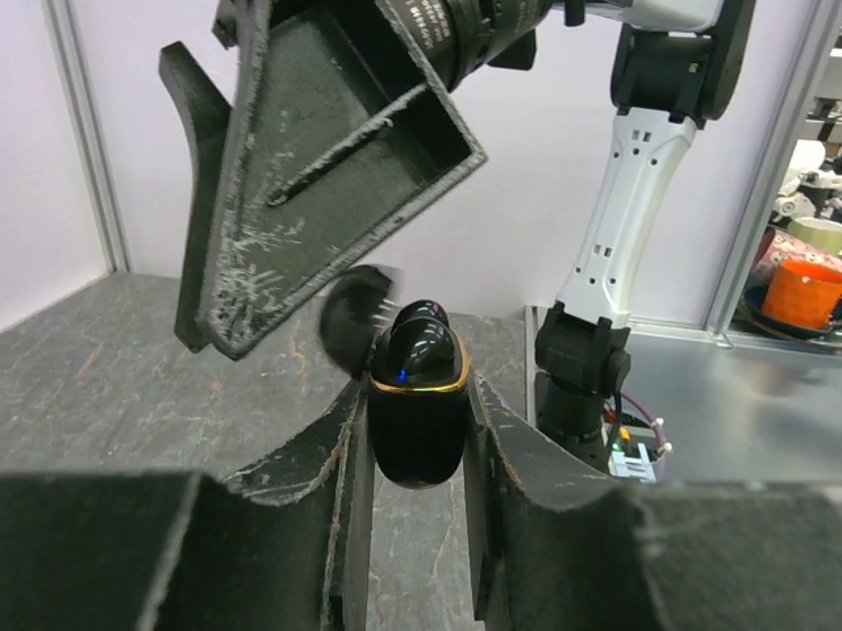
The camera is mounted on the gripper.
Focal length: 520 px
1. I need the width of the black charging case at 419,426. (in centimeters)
About 2.2 centimeters.
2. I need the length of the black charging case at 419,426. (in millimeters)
Around 45 millimeters long.
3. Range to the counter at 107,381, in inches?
About 23.9 inches.
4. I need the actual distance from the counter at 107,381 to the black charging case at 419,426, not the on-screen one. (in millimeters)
Just about 625 millimeters.
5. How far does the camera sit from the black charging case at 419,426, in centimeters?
I'd estimate 11.5 centimeters.
